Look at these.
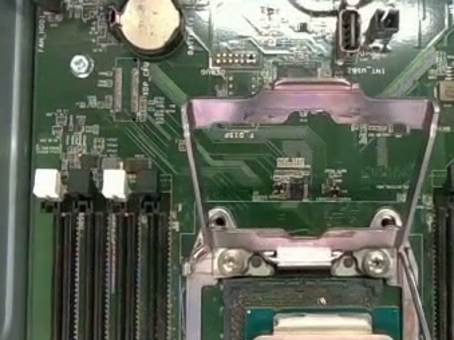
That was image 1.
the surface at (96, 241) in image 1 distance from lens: 178 millimeters
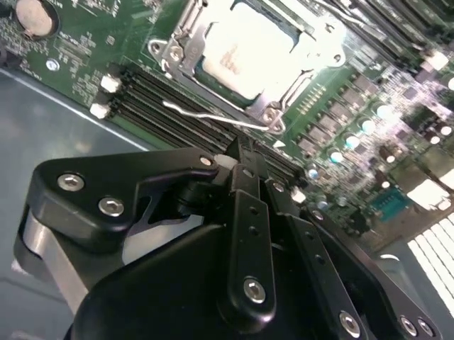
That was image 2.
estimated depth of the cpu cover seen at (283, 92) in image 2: 175 millimeters
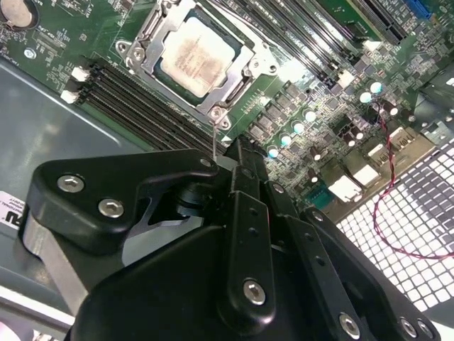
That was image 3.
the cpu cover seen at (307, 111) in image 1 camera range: 174 millimeters
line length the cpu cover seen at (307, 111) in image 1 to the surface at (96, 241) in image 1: 80 millimeters
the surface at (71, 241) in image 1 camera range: 178 millimeters
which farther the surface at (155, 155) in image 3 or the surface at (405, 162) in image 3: the surface at (405, 162) in image 3
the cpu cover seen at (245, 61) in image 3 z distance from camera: 196 millimeters
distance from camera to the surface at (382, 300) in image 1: 157 millimeters
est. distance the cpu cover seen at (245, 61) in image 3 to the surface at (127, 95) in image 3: 93 millimeters
